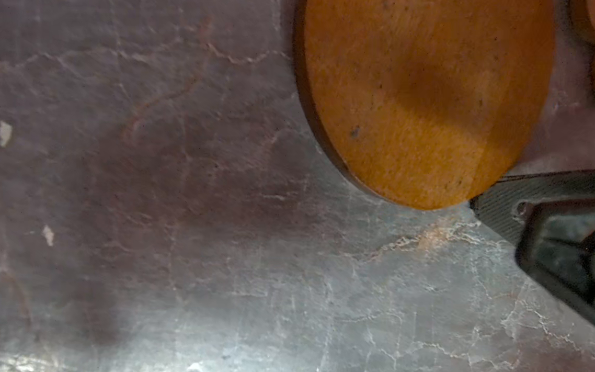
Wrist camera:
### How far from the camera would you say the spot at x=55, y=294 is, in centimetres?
10 centimetres

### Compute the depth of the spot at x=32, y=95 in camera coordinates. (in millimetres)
99 millimetres

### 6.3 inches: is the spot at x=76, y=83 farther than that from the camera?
no

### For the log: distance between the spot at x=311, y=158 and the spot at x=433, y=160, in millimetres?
46 millimetres

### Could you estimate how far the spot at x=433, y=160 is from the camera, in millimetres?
136 millimetres

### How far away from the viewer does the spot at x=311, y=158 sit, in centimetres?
13 centimetres

